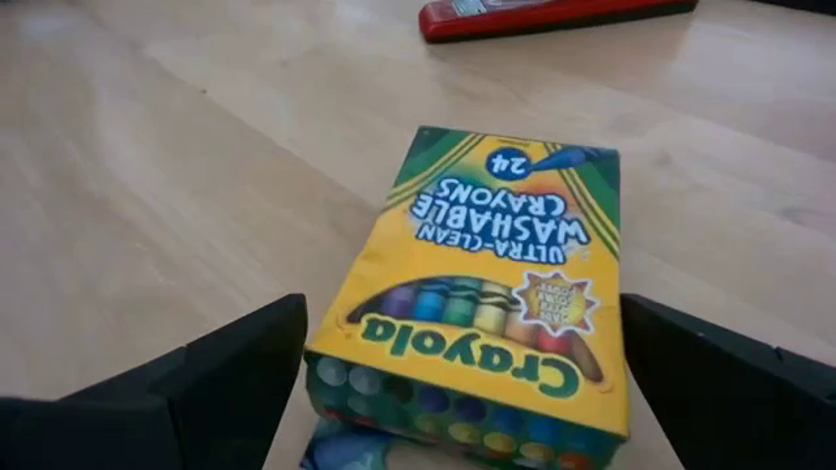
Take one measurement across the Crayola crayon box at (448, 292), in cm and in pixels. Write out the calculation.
Real size ≈ 6.9 cm
Opposite edges: (347, 280), (617, 314)
Size in pixels = √((617 - 347)² + (314 - 280)²) = 272 px
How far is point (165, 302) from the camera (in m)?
0.147
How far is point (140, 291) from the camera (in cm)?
15.0
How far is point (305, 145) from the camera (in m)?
0.204
